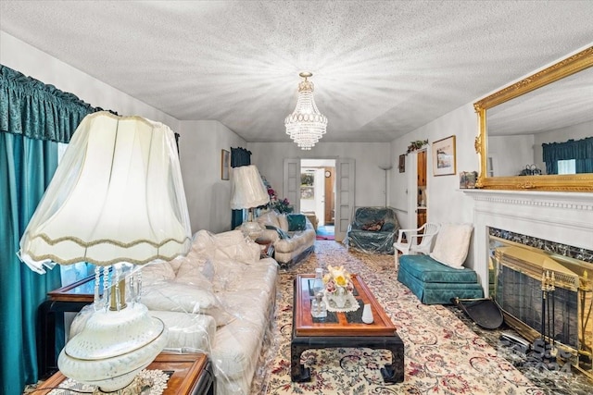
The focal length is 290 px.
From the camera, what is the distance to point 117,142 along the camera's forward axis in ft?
2.97

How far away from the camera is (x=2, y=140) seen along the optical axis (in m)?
1.83

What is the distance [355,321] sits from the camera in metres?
2.15

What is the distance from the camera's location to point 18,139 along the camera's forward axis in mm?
1933

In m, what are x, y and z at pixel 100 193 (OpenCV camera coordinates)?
(-0.58, -0.01, 0.86)

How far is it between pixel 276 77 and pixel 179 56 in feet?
2.79

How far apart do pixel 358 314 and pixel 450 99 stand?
8.96ft

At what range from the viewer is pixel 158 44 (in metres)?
2.06

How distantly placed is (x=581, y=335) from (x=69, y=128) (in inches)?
167

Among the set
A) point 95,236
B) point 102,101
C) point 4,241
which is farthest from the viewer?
point 102,101

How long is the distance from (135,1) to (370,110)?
2978 mm

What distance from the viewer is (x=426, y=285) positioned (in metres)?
3.37

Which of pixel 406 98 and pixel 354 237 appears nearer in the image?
pixel 406 98

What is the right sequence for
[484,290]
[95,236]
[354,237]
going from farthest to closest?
[354,237] → [484,290] → [95,236]

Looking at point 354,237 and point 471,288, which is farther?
point 354,237

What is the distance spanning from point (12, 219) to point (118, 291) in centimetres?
152

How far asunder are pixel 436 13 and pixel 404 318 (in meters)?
2.70

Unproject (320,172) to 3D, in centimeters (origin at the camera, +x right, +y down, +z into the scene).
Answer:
(88, -93, 1081)

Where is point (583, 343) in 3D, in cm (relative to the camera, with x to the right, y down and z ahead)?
(213, 109, 216)

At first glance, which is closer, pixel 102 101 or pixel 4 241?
pixel 4 241

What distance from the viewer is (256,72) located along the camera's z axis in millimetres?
2582

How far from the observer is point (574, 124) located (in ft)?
7.33

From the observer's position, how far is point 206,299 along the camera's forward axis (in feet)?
5.79
